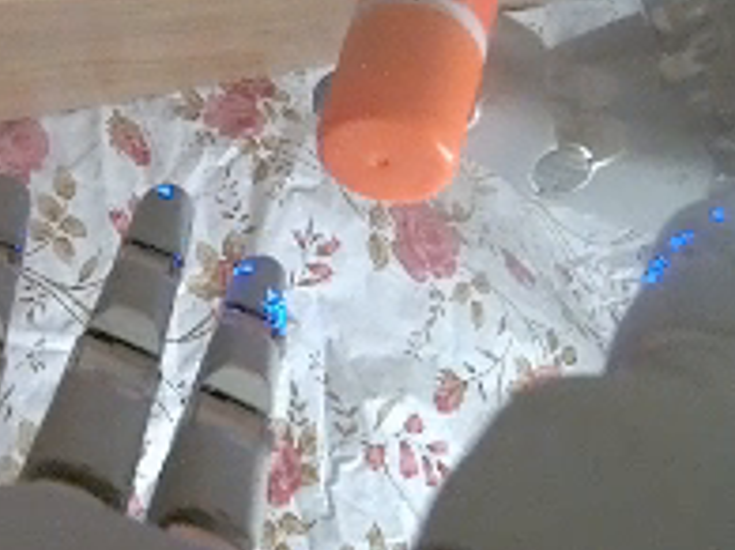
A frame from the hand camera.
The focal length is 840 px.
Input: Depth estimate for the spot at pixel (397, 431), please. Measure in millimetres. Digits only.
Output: 708
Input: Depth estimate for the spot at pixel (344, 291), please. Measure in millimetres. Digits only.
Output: 717
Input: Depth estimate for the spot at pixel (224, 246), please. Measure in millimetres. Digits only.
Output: 658
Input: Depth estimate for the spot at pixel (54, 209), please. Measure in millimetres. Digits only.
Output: 579
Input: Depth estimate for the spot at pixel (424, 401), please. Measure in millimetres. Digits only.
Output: 733
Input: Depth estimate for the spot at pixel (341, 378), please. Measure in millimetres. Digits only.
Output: 689
